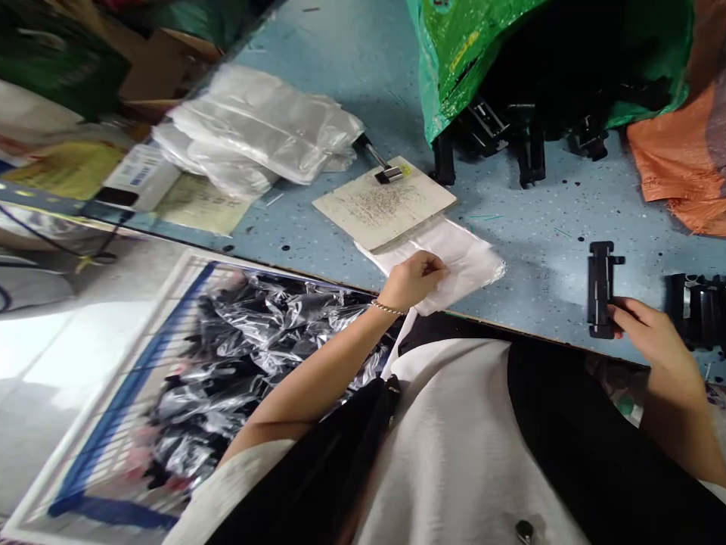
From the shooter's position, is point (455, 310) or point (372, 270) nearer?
point (455, 310)

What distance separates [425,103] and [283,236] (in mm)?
395

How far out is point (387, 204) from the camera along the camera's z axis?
0.433 m

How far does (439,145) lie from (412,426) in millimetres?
516

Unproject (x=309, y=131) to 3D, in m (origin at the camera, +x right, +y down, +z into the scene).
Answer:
(-0.076, -0.293, 0.452)

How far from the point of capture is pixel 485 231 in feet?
1.255

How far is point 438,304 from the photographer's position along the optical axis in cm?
37.8

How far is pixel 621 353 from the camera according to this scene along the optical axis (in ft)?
0.856

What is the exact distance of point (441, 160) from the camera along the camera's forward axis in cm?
39.3

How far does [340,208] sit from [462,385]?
413mm

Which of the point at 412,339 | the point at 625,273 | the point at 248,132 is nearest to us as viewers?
the point at 625,273

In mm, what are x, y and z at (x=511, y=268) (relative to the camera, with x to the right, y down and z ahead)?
(239, -9, 353)

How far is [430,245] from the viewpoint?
0.402 metres

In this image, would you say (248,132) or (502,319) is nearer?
(502,319)

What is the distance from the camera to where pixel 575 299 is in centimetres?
30.5

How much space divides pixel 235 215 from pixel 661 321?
0.698m

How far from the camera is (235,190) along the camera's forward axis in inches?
20.60

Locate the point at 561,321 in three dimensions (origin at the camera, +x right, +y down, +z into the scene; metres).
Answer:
(0.313, 0.112, 0.309)

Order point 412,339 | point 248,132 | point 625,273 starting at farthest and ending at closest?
point 412,339 → point 248,132 → point 625,273

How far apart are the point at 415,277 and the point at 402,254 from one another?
9.6 centimetres

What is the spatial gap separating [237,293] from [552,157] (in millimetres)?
963

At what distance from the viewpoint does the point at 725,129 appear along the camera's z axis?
0.174 meters
